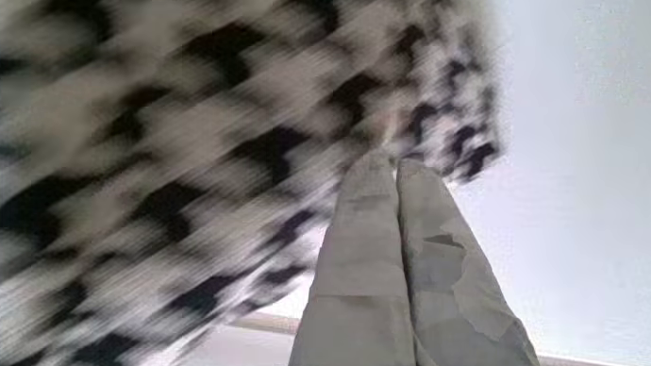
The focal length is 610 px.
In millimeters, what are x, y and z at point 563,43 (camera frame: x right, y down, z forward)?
(90, -52, 229)

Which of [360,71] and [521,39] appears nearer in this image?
[360,71]

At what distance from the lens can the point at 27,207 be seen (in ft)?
0.49

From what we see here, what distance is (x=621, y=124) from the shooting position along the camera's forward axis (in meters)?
0.24

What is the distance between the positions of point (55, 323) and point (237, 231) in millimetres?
54

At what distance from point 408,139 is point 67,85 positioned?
0.10m

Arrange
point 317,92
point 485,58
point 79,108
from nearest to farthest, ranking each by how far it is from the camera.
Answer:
point 79,108, point 317,92, point 485,58

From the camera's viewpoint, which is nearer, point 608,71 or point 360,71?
point 360,71

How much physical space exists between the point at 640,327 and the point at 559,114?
98mm

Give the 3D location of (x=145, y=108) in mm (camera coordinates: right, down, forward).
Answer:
(-45, -19, 154)

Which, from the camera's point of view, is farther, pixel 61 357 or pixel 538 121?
pixel 538 121

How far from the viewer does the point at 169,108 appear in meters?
0.16

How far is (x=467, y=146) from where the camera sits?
0.21 meters

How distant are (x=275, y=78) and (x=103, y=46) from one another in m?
0.04

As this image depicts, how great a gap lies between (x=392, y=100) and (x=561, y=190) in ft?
0.30

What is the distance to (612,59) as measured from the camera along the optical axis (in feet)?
0.77

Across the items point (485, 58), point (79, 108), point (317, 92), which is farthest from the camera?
point (485, 58)

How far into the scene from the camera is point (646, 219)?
24.4 centimetres

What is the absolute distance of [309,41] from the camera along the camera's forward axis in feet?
0.55

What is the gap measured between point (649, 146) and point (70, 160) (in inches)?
8.41

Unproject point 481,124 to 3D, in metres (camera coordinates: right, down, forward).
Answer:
(0.056, -0.021, 0.218)

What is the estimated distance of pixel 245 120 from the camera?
16.6 centimetres

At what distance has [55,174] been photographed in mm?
148
